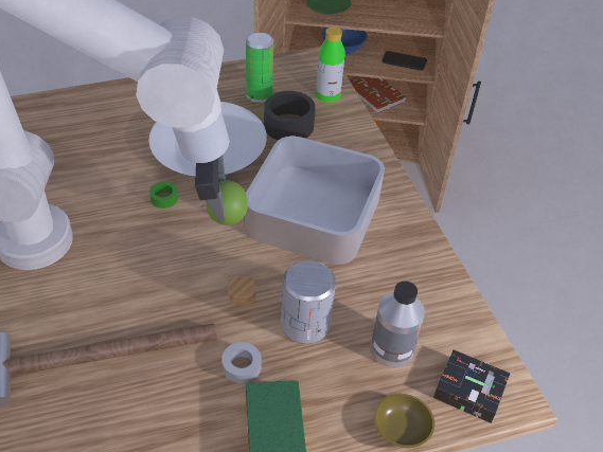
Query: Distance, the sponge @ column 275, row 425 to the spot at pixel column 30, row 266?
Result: 48.2 centimeters.
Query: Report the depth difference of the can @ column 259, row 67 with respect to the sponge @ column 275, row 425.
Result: 45.6 centimeters.
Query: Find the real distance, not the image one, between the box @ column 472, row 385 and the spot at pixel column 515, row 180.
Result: 177.9 centimeters.
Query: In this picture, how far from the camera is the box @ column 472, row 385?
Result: 105.2 centimeters.
